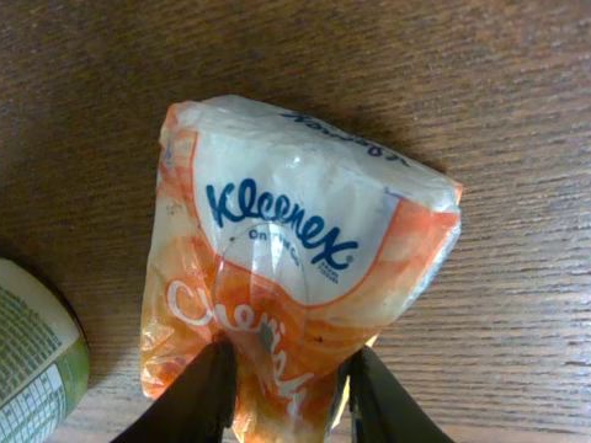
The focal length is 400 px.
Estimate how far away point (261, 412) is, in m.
0.083
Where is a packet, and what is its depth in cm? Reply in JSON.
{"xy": [307, 225], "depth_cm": 6.8}
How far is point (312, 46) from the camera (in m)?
0.080
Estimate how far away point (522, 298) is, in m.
0.086
